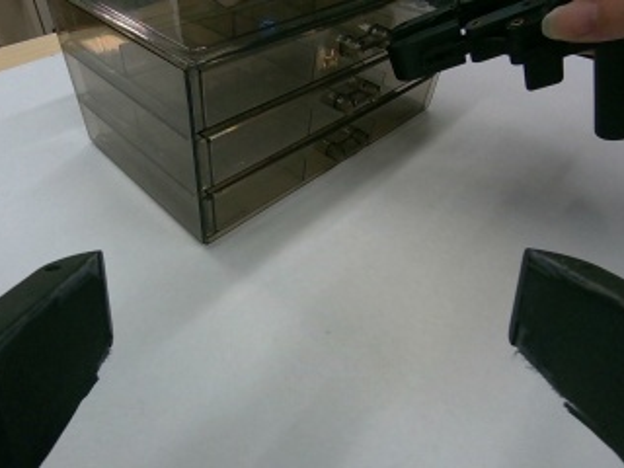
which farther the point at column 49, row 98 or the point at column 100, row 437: the point at column 49, row 98
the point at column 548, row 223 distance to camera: 11 inches
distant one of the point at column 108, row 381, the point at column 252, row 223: the point at column 252, row 223
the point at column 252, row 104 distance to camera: 8 inches
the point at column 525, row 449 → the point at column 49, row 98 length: 15 inches
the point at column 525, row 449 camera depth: 7 inches
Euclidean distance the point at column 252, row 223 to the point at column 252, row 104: 3 inches
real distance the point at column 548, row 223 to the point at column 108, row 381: 11 inches
